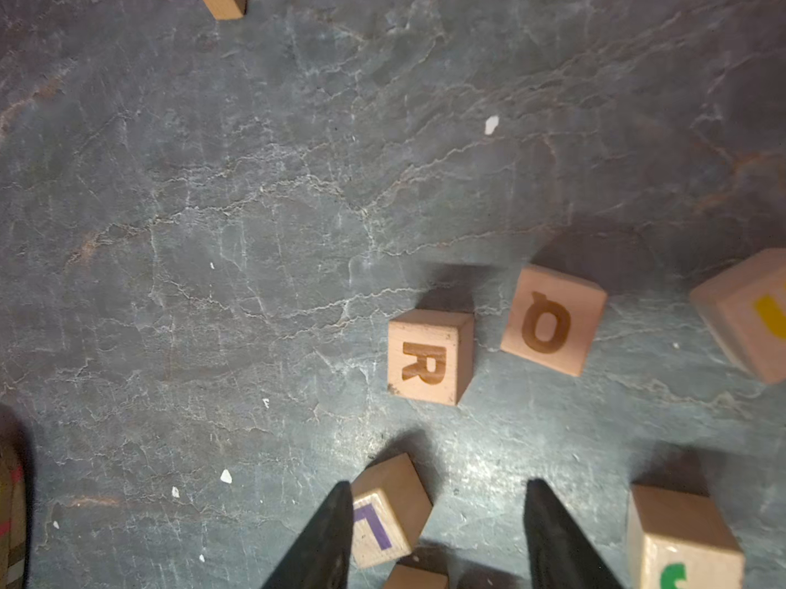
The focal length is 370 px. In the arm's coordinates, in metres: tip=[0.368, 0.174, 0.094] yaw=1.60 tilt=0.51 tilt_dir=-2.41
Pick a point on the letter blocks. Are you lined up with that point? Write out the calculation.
Letter blocks: pixel (432, 356)
Spot straight below the gripper: (497, 399)
Gap right in the image ~ -0.020 m
Gap up in the image ~ 0.023 m
Image right, in the arm's axes = (cos(yaw), sin(yaw)) = (cos(1.60), sin(1.60)) = (-0.029, 1.000)
Image up, in the arm's axes = (-sin(yaw), cos(yaw)) = (-1.000, -0.029)
Move = gap right * image right + gap up * image up = -0.020 * (-0.029, 1.000) + 0.023 * (-1.000, -0.029) = (-0.022, -0.021) m
Target = tip + move = (0.368, 0.174) + (-0.022, -0.021) = (0.346, 0.153) m
Length of the move = sqrt((-0.022)**2 + (-0.021)**2) = 0.030 m
Lined up (within 0.02 m)? 0.030 >= 0.02, so no
